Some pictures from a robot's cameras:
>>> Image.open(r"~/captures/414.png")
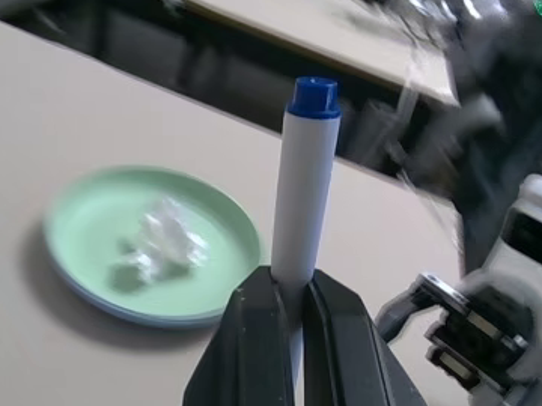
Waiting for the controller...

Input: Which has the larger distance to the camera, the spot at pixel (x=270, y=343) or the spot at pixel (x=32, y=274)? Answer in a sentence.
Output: I'd go with the spot at pixel (x=32, y=274).
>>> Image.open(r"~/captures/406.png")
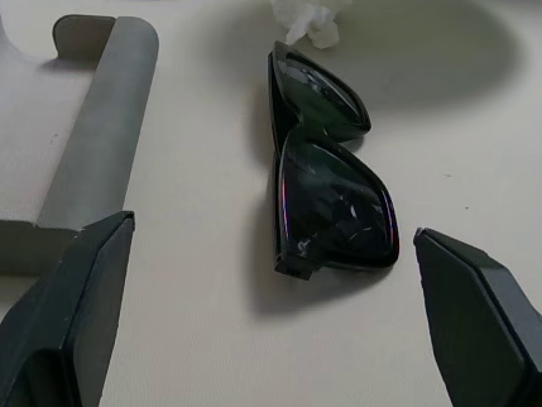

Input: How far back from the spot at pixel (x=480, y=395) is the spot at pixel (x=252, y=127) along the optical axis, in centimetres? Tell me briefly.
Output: 15.2cm farther.
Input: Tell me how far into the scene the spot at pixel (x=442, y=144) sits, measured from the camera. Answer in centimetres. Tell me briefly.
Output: 25.2cm.
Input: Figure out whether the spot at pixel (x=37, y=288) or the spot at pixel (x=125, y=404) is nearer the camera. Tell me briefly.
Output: Closer: the spot at pixel (x=37, y=288)
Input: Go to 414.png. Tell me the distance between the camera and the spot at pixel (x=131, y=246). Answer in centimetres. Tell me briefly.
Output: About 54.1cm.
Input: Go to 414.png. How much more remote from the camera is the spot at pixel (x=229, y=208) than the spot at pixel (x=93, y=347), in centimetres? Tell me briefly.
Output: 18.6cm.
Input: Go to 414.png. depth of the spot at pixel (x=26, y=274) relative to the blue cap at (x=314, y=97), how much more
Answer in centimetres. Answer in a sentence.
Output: It's 36.8cm farther away.
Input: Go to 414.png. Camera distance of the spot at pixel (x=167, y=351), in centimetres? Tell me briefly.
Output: Approximately 46.0cm.
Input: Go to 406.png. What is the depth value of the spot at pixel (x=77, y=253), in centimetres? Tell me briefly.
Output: Estimated at 9.9cm.
